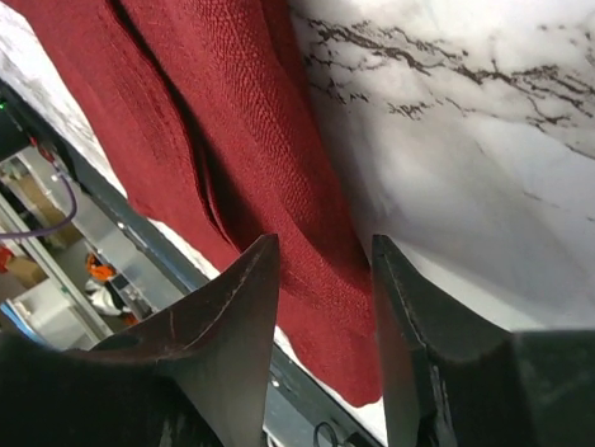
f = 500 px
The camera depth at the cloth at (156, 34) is 16.6 cm.
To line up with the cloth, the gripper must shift left.
